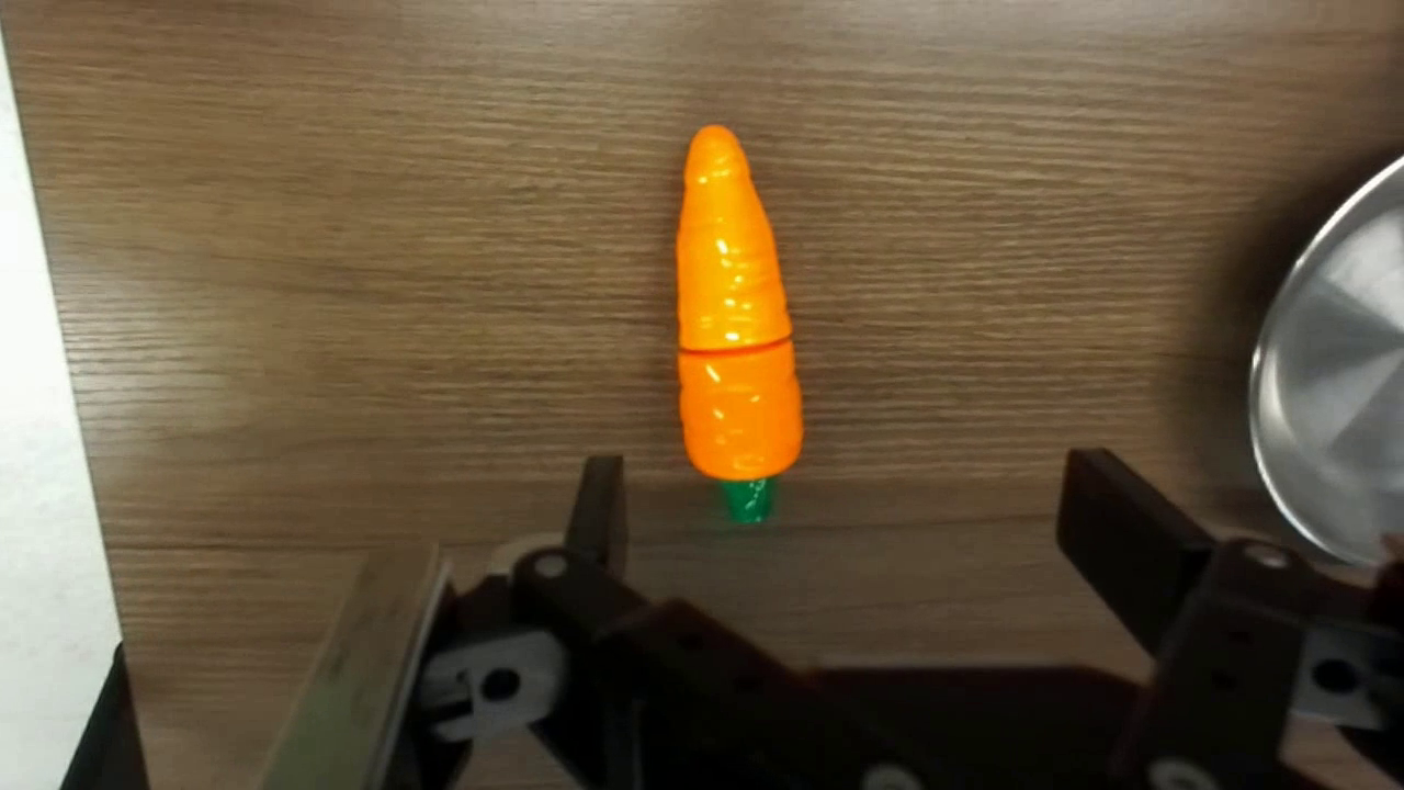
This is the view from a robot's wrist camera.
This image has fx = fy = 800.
Prompt: The carrot at [738, 402] — real length?
Response: 11.3 centimeters end to end.

